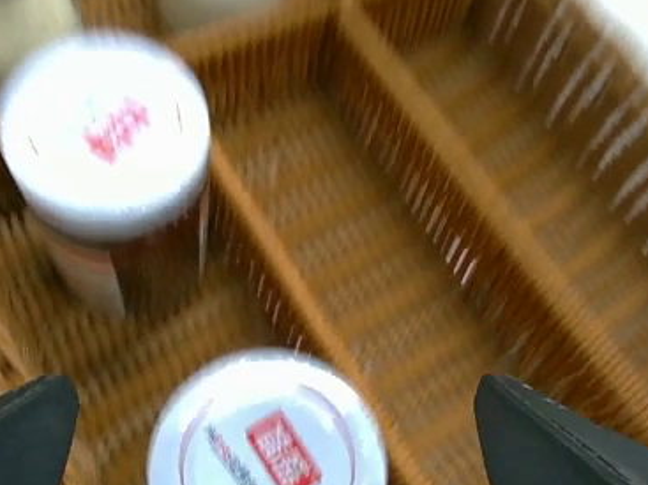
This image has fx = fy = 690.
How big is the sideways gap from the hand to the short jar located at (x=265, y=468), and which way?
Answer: About 0.003 m to the left, I think.
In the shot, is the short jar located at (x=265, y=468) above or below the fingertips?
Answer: In the shot, the short jar located at (x=265, y=468) is below the fingertips.
